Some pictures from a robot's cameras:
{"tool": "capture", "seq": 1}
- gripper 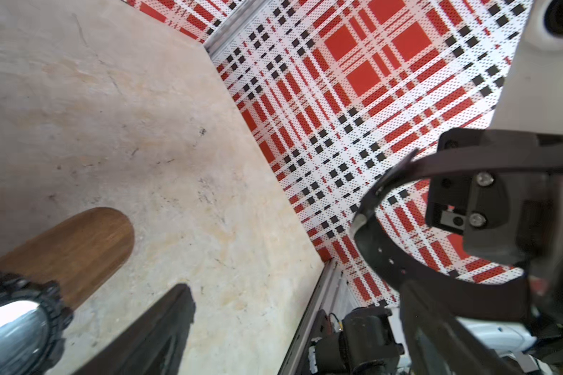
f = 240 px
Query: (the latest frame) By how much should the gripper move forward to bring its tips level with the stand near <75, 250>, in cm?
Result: About 5.7 cm
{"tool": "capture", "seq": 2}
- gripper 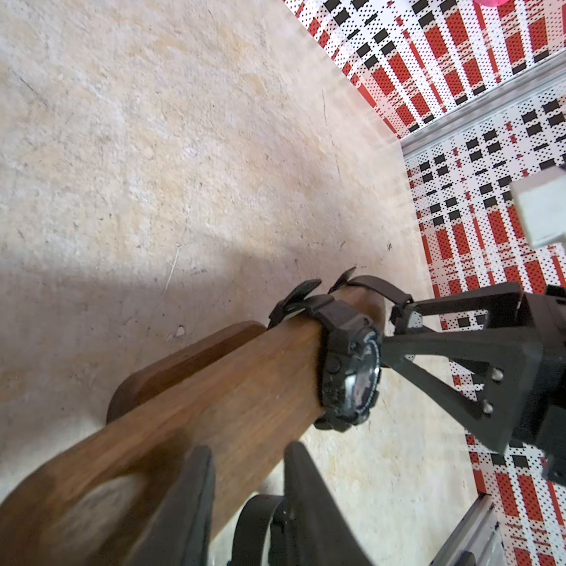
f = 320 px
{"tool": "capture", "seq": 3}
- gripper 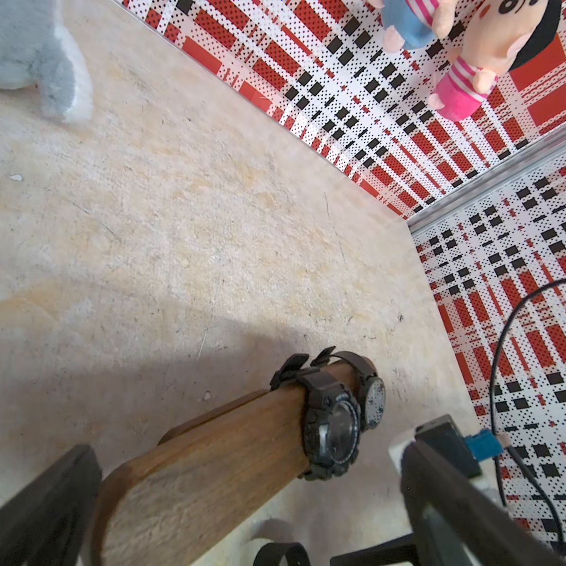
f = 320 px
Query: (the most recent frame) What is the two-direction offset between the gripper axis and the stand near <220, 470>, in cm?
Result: 1.4 cm left, 6.8 cm down
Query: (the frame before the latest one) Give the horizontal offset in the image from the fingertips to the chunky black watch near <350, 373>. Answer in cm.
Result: 5.0 cm right
